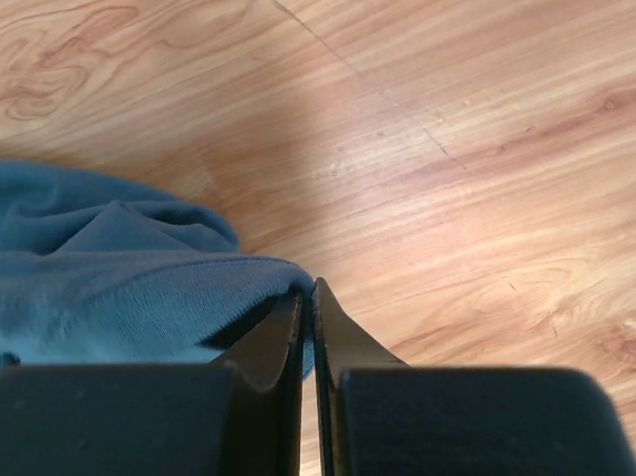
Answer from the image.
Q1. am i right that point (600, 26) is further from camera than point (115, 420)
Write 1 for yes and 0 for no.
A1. 1

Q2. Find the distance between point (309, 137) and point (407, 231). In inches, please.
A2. 2.8 in

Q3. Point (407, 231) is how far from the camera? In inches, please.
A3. 9.0 in

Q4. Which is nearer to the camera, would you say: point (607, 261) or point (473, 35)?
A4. Point (473, 35)

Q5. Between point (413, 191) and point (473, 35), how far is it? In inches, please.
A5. 3.0 in

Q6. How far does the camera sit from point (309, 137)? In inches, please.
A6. 8.3 in

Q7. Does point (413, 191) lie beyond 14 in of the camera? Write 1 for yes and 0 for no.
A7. 0

